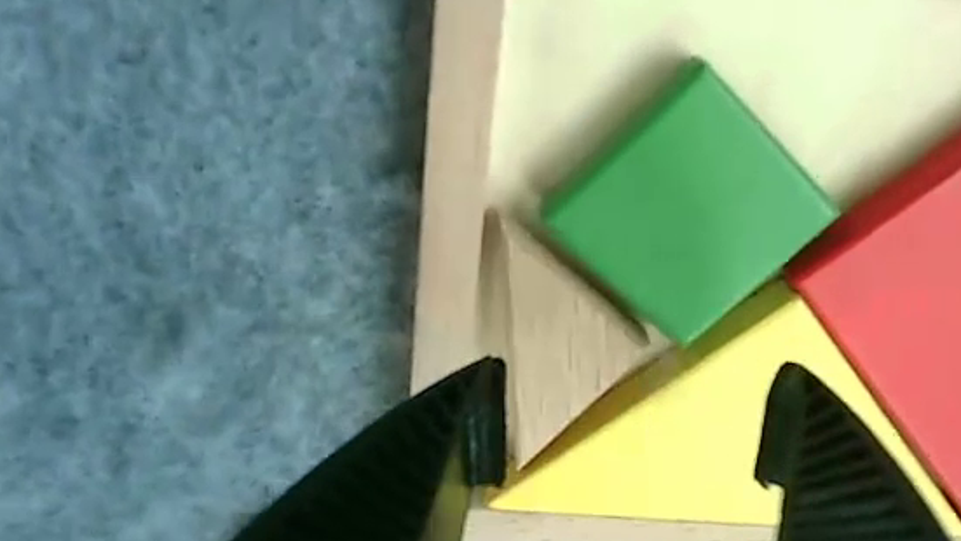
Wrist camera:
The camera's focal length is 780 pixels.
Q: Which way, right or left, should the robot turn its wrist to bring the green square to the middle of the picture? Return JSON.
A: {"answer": "right"}
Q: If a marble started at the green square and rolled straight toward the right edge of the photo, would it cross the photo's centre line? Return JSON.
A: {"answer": "no"}
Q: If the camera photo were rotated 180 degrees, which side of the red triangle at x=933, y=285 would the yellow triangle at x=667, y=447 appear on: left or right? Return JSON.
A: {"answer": "right"}
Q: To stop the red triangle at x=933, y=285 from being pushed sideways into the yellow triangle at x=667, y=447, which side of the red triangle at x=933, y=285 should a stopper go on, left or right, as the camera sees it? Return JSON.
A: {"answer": "left"}
